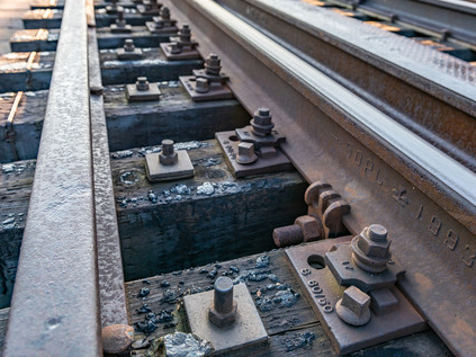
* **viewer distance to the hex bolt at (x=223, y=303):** 0.700 meters
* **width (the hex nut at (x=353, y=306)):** 0.050 meters
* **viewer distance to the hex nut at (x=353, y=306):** 0.731 meters
